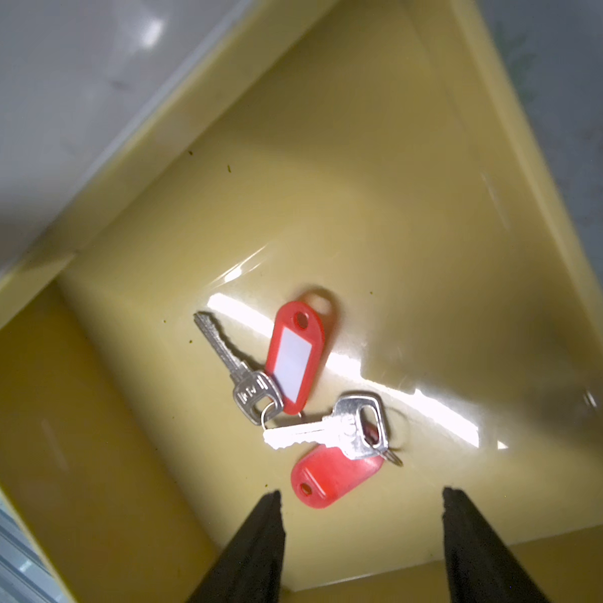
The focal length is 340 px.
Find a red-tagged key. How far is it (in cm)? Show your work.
Position in the image: (297, 342)
Opposite edges: (268, 352), (319, 363)
Apparent span = √((319 - 268)² + (363 - 352)²) = 52 px
Real span ≈ 2.1 cm
Depth = focal length · real span / apparent span = 340 · 2.1 / 52 = 13.7 cm
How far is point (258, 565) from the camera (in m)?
0.072
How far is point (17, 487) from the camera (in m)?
0.123
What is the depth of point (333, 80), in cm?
11.2
